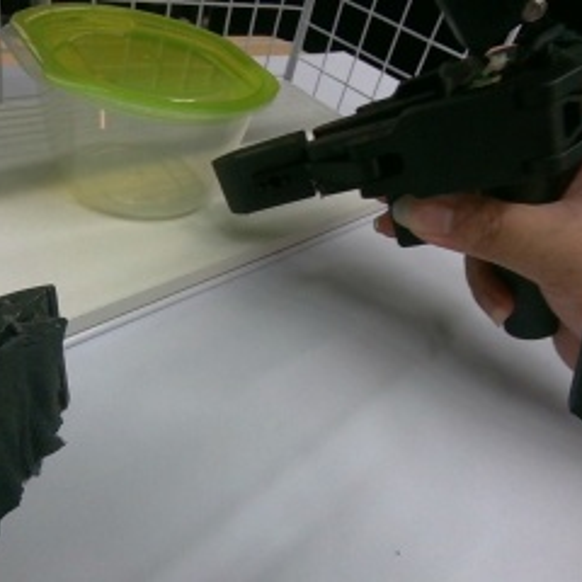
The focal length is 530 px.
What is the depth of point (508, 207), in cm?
17.9
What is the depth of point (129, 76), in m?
0.24
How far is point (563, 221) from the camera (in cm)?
17.3
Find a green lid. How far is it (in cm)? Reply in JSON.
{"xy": [127, 56], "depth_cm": 24.2}
